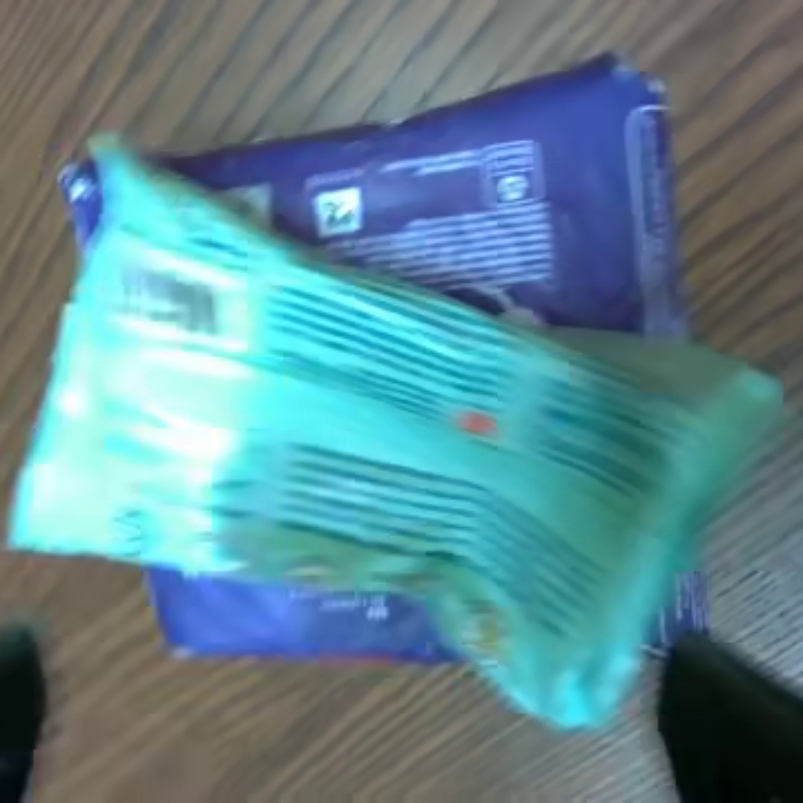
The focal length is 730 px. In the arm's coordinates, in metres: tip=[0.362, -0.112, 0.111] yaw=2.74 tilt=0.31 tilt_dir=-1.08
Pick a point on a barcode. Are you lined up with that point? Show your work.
Barcode: pixel (168, 300)
Where the gripper would land: (409, 524)
Gap right in the image ≈ -0.045 m
Gap up in the image ≈ 0.043 m
Image right, in the arm's axes = (cos(yaw), sin(yaw)) = (cos(2.74), sin(2.74)) = (-0.920, 0.391)
Image up, in the arm's axes = (-sin(yaw), cos(yaw)) = (-0.391, -0.920)
Move = gap right * image right + gap up * image up = -0.045 * (-0.920, 0.391) + 0.043 * (-0.391, -0.920) = (0.025, -0.057) m
New position = tip + move = (0.362, -0.112) + (0.025, -0.057) = (0.387, -0.169) m
Length of the move = sqrt(0.025^2 + (-0.057)^2) = 0.062 m
Lined up (within 0.02 m)? 0.062 >= 0.02, so no
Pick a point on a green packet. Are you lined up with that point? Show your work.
Green packet: pixel (313, 431)
Where the gripper would land: (409, 524)
Gap right in the image ≈ -0.019 m
Gap up in the image ≈ 0.018 m
Image right, in the arm's axes = (cos(yaw), sin(yaw)) = (cos(2.74), sin(2.74)) = (-0.920, 0.391)
Image up, in the arm's axes = (-sin(yaw), cos(yaw)) = (-0.391, -0.920)
Move = gap right * image right + gap up * image up = -0.019 * (-0.920, 0.391) + 0.018 * (-0.391, -0.920) = (0.010, -0.024) m
New position = tip + move = (0.362, -0.112) + (0.010, -0.024) = (0.372, -0.136) m
Length of the move = sqrt(0.010^2 + (-0.024)^2) = 0.026 m
Lined up (within 0.02 m)? 0.026 >= 0.02, so no
